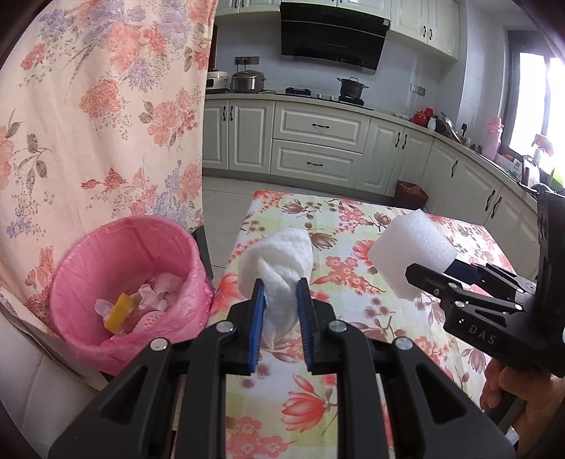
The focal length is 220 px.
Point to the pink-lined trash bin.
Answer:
(116,261)

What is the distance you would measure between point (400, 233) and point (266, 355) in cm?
20.4

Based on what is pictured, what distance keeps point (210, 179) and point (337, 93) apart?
148.3 cm

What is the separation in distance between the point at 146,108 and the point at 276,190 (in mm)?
1518

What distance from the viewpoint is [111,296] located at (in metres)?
0.308

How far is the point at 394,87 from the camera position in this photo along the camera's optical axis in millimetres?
1567

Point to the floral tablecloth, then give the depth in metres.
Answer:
[353, 282], 0.335 metres

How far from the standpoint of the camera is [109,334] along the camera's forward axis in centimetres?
24.7

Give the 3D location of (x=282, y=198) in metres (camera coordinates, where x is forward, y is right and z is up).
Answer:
(0.522, 0.003, 0.083)

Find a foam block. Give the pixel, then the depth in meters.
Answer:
(411,256), 0.164 meters

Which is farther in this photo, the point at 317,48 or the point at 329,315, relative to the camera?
the point at 317,48

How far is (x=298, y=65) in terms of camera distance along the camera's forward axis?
1633 millimetres

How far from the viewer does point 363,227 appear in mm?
457

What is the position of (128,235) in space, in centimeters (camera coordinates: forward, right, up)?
(30.8, -26.2, -0.5)

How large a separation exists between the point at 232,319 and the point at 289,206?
1.385ft

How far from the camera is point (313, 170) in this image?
5.742ft

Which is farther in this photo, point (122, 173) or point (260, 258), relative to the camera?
point (122, 173)

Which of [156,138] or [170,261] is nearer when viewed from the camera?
[170,261]

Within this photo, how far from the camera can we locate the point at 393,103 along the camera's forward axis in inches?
65.59

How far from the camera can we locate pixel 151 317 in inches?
10.25

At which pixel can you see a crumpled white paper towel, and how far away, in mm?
(277, 263), 124 mm
